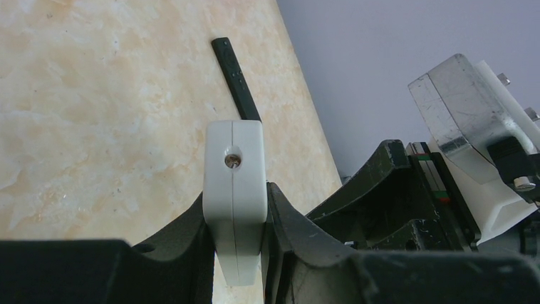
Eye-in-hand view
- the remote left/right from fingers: 3.3 cm left
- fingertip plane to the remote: 34.7 cm
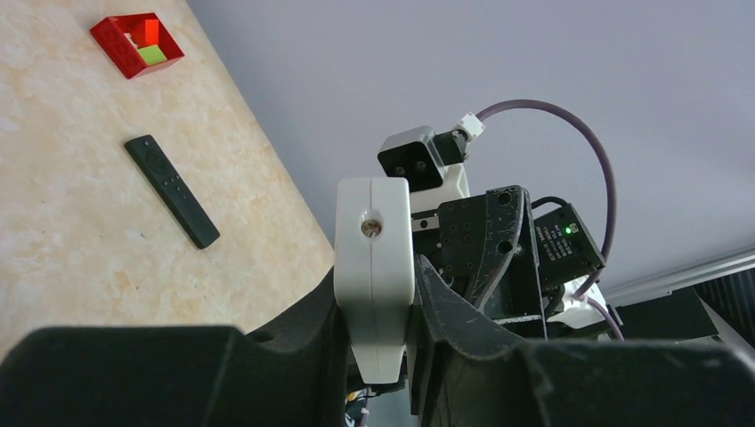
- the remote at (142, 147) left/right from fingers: 28.3 cm left
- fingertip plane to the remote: 26.6 cm
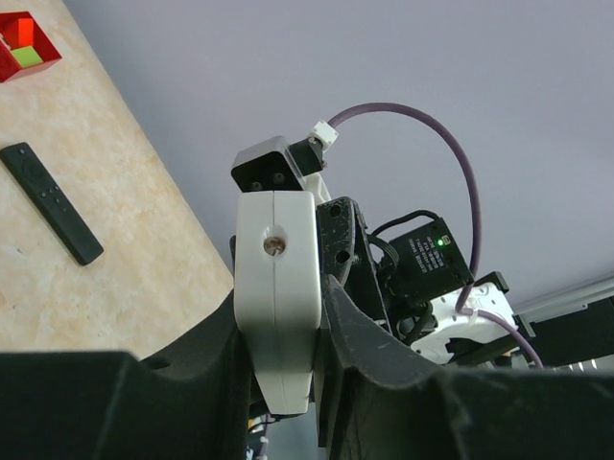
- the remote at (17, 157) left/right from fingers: 29.3 cm left
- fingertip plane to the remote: 26.3 cm
